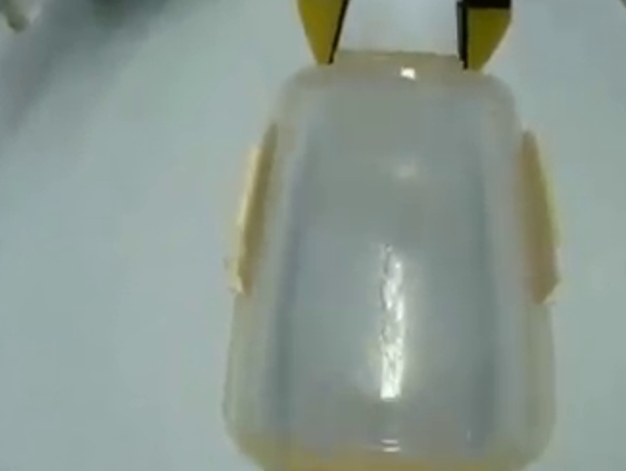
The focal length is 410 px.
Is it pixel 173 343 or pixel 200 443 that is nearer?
pixel 200 443

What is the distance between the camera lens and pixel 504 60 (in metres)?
0.272

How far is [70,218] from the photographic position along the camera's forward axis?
0.875 feet

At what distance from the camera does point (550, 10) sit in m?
0.306

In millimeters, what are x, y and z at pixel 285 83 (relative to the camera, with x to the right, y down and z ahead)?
(-23, -110, 280)

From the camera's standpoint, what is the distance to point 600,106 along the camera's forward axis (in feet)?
0.797

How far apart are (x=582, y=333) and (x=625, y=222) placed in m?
0.086

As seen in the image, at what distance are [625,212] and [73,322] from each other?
1.188 ft

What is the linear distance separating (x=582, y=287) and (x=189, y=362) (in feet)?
0.722

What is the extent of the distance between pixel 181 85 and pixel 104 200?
0.111 metres

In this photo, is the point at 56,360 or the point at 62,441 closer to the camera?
the point at 62,441

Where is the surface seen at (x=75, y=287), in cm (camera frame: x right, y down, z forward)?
(-16.2, 2.8, 23.9)

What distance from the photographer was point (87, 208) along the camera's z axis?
0.874ft

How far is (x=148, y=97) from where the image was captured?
309 millimetres

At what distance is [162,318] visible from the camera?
0.713 feet

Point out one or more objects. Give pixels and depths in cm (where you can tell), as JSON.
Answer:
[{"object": "round white table", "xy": [70, 316], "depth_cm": 23.0}, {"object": "clear plastic food container", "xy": [392, 268]}]

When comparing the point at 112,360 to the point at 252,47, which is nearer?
the point at 112,360

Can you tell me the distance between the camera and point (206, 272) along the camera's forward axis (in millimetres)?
225
